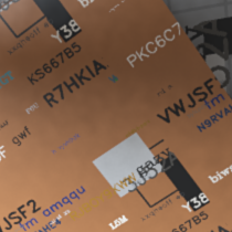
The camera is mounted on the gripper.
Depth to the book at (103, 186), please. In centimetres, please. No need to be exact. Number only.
25
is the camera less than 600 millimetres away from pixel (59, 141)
yes
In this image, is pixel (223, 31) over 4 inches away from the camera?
yes
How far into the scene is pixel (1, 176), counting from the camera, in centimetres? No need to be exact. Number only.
25
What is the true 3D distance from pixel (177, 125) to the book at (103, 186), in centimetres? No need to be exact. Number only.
3
